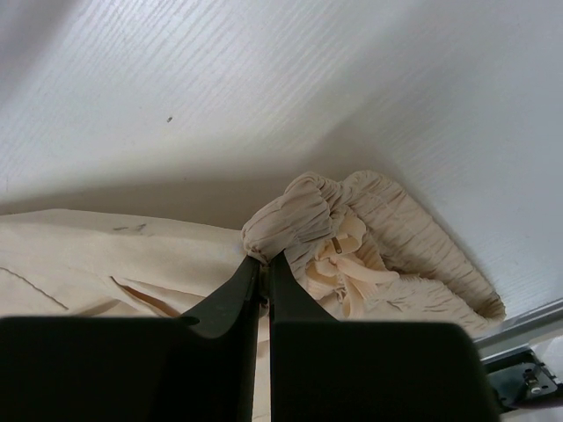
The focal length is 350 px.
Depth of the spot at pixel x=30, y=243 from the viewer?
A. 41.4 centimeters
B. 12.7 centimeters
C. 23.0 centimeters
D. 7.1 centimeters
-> C
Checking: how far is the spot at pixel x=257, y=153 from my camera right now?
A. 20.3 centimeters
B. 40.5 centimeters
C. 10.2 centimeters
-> A
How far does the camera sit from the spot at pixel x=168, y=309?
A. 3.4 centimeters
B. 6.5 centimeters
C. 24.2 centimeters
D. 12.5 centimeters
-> C
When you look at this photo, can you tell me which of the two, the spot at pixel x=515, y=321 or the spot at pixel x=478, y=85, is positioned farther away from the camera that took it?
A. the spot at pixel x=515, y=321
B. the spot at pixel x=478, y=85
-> A
